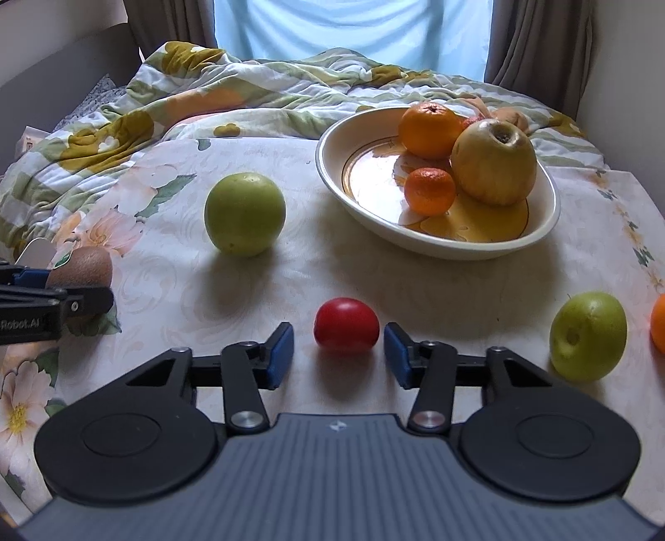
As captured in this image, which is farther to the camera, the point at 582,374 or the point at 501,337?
the point at 501,337

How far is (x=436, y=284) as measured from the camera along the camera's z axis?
18.5cm

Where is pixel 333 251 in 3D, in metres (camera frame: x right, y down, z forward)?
(-0.002, -0.003, 0.204)

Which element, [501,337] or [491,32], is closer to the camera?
[501,337]

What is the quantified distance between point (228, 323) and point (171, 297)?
0.158 ft

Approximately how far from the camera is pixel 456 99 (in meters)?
0.726

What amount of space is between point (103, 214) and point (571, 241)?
16.91 inches

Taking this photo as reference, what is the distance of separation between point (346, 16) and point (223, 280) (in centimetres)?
142.2

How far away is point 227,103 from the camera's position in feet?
2.445

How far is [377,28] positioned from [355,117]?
124.6 centimetres

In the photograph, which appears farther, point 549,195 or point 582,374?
point 549,195

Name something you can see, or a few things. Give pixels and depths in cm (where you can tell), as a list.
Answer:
- cream bowl (416, 246): 17.5 cm
- small red tomato (346, 326): 14.5 cm
- orange (659, 329)
- green apple (245, 219): 17.6 cm

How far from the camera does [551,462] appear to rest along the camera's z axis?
36 millimetres

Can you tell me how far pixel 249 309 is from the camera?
0.176 m

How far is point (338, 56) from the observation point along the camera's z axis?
3.316 ft

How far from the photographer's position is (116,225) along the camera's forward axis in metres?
0.229

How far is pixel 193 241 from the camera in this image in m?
0.213

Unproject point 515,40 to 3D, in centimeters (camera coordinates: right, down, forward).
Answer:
(73.4, -87.9, 88.0)
